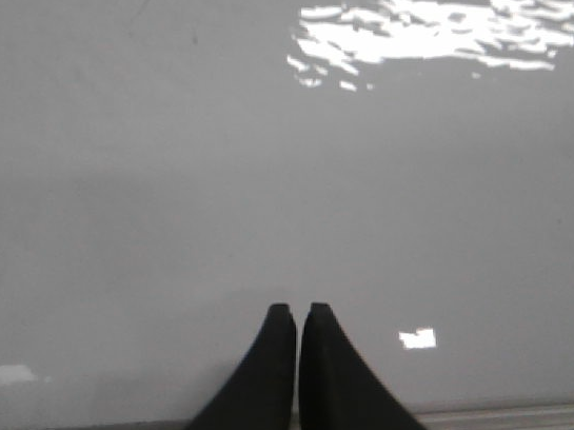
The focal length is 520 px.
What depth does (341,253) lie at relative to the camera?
0.483ft

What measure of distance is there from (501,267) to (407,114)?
0.051 m

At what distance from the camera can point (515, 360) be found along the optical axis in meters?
0.143

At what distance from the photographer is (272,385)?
81 millimetres

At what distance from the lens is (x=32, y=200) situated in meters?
0.151

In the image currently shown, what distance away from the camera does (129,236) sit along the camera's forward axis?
0.150 metres

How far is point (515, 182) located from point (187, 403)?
110 millimetres

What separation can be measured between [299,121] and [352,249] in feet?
0.133

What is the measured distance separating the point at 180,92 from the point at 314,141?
0.139 feet

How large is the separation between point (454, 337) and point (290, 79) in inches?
3.44

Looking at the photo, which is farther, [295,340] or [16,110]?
[16,110]

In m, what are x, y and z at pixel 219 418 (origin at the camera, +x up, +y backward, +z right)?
(-0.028, -0.072, -0.009)

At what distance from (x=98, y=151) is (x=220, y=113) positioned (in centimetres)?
3.7

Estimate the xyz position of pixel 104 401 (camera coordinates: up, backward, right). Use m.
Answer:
(-0.050, -0.144, -0.049)

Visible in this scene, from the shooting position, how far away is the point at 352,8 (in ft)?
0.524

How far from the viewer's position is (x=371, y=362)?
14.7cm

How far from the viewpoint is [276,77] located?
0.504 ft

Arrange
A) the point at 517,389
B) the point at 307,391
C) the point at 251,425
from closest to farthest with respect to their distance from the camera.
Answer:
the point at 251,425 → the point at 307,391 → the point at 517,389

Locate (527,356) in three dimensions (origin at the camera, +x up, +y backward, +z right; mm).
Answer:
(-39, -143, 66)

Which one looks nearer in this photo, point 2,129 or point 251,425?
point 251,425

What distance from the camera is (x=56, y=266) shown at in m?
0.149

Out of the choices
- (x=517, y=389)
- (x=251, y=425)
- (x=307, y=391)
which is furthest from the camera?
(x=517, y=389)

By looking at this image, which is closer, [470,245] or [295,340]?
[295,340]
